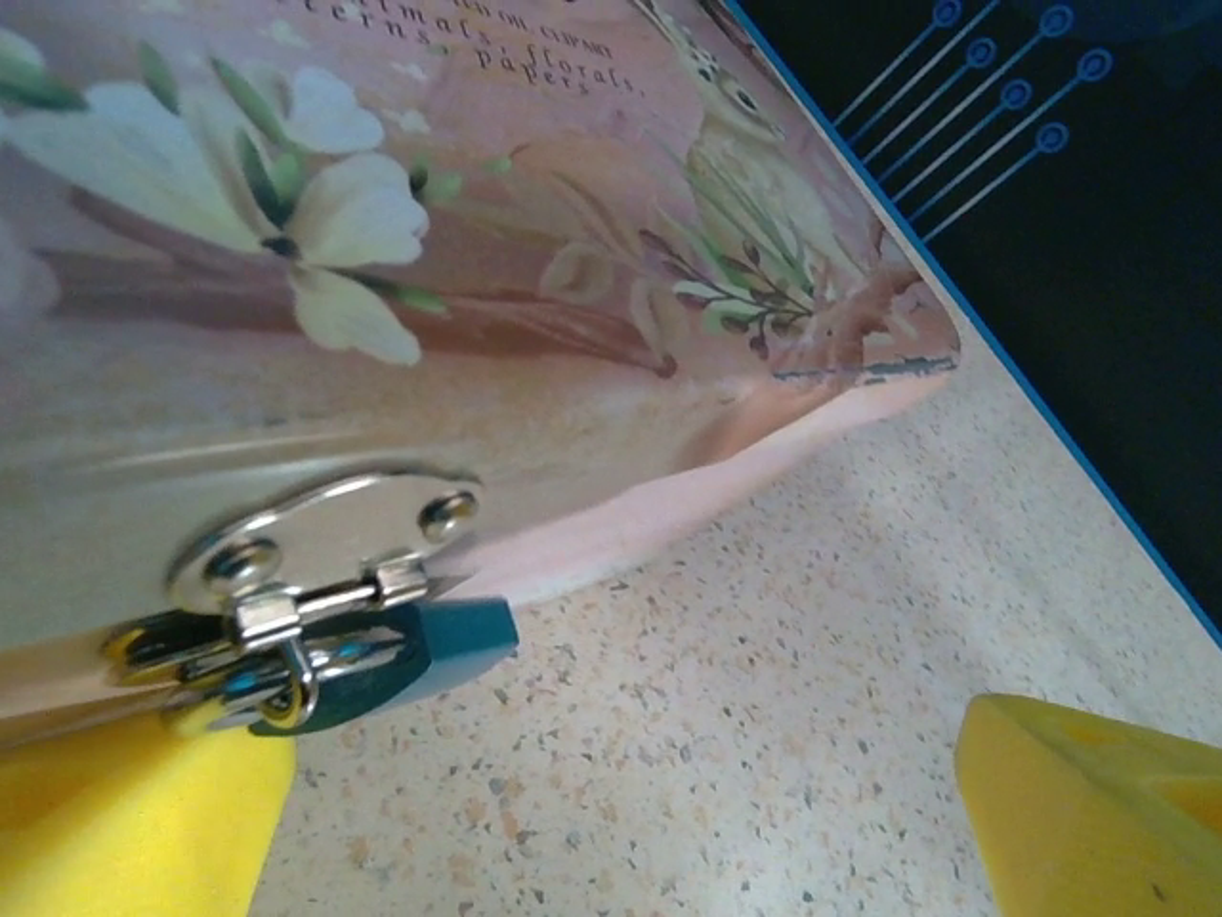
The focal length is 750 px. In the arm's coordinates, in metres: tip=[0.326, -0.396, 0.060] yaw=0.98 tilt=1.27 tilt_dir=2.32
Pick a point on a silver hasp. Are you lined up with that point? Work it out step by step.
Silver hasp: pixel (316, 545)
Where the gripper would land if lowered straight down: (450, 816)
Offset right in the image: about -0.046 m
Offset up in the image: about -0.005 m, ignoring height (the point only appears above the landing spot because of the viewpoint)
Image right, in the arm's axes = (cos(yaw), sin(yaw)) = (cos(0.98), sin(0.98)) = (0.557, 0.830)
Image up, in the arm's axes = (-sin(yaw), cos(yaw)) = (-0.830, 0.557)
Move = offset right * image right + offset up * image up = -0.046 * (0.557, 0.830) + (-0.005) * (-0.830, 0.557) = (-0.021, -0.041) m
Target = tip + move = (0.326, -0.396) + (-0.021, -0.041) = (0.305, -0.437) m
Length of the move = sqrt((-0.021)^2 + (-0.041)^2) = 0.046 m
Lined up (within 0.02 m)? 0.046 >= 0.02, so no
